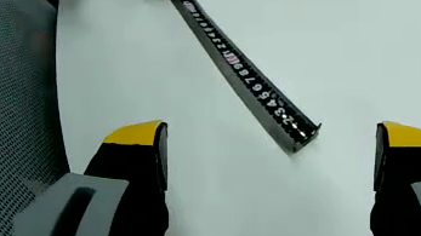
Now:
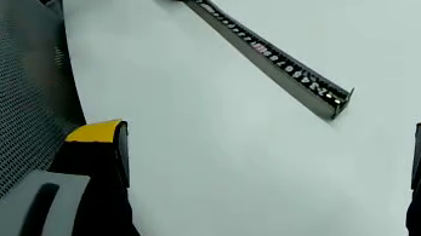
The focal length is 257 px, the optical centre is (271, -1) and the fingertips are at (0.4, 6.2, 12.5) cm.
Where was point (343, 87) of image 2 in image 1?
[312, 120]
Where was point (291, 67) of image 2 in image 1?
[260, 85]
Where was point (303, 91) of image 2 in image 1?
[267, 116]
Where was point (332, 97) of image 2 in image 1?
[298, 128]
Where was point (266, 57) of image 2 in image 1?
[235, 71]
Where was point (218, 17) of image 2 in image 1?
[198, 18]
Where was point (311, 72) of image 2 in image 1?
[280, 94]
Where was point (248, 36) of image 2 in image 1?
[222, 43]
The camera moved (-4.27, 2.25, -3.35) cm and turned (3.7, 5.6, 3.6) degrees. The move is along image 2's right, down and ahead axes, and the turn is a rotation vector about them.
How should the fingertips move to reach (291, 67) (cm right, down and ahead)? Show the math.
Same point in image 1: (260, 85)
Lens distortion: small
Without the rotation = (260, 85) rotated by (-3.7, -5.6, -3.6) degrees = (240, 106)
Parallax in x = 240 - 291 = -51 px
Pixels from centre = 240 - 271 = -31 px
Depth = (focal length × move right - pixels from centre × move ahead) / parallax = (257 × (-4.27) - (-31) × (-3.35)) / (-51) = (-1097.39 - 103.85) / (-51) = -1201.24 / (-51) = 23.6 cm
Right of the camera ≈ 1.9 cm
Down from the camera ≈ 6.4 cm
From the fingertips = (right, down, depth) - fingertips = (1.9, 6.4, 23.6) - (0.4, 6.2, 12.5) = (1.5, 0.2, 11.1) cm
Between the fingers? no
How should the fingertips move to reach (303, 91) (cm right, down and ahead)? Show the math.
Same point in image 1: (267, 116)
Lens distortion: large, but it has little effect on this depth
Without the rotation = (267, 116) rotated by (-3.7, -5.6, -3.6) degrees = (249, 138)
Parallax in x = 249 - 303 = -54 px
Pixels from centre = 249 - 271 = -22 px
Depth = (focal length × move right - pixels from centre × move ahead) / parallax = (257 × (-4.27) - (-22) × (-3.35)) / (-54) = (-1097.39 - 73.7) / (-54) = -1171.09 / (-54) = 21.7 cm
Right of the camera ≈ 2.9 cm
Down from the camera ≈ 8.2 cm
From the fingertips = (right, down, depth) - fingertips = (2.9, 8.2, 21.7) - (0.4, 6.2, 12.5) = (2.5, 2.0, 9.2) cm
Between the fingers? no
